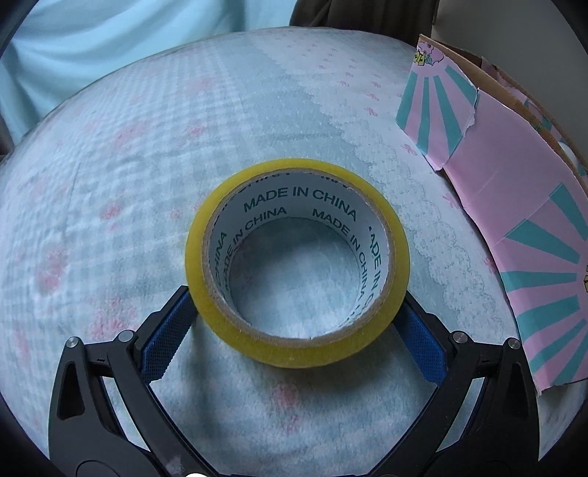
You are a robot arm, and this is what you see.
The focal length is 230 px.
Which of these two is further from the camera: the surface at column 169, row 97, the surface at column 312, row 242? The surface at column 169, row 97
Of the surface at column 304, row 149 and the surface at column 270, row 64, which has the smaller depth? The surface at column 304, row 149
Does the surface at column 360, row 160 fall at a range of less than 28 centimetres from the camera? Yep
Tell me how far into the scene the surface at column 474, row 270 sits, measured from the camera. 12.0 centimetres
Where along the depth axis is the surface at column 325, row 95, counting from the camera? 21.1 centimetres
